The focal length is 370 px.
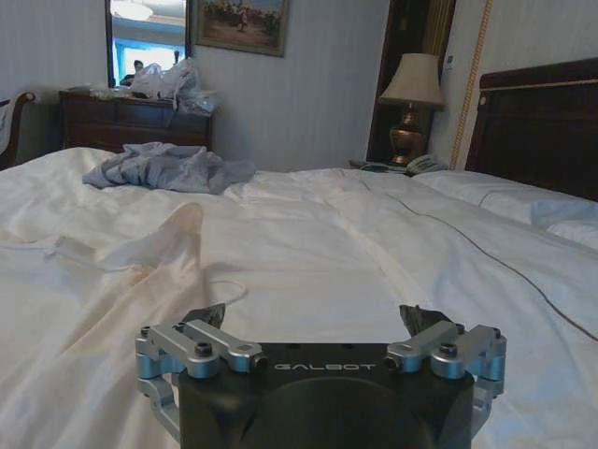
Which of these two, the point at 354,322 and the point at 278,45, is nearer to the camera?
the point at 354,322

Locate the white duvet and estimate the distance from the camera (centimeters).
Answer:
[312,318], 50.0 centimeters

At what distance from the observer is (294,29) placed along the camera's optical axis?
3379mm

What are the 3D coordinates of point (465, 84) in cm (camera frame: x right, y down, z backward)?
(105.9, -87.7, -224.5)

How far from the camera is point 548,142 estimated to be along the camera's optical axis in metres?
1.593

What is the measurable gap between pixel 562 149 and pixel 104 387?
182.9 cm

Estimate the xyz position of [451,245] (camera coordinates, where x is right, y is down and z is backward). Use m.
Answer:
(0.296, 0.035, -0.687)

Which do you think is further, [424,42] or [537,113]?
[424,42]

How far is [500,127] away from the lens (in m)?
1.870

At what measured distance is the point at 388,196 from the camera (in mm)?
1090

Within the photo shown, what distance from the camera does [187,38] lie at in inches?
126.97

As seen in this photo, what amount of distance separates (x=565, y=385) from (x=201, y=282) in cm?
45.8

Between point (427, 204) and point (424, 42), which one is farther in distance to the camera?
point (424, 42)

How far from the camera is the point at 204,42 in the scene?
10.785ft

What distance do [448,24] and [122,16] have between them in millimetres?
2620

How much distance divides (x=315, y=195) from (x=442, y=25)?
1994 millimetres

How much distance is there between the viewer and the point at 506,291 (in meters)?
0.542

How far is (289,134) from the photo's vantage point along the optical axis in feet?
12.018
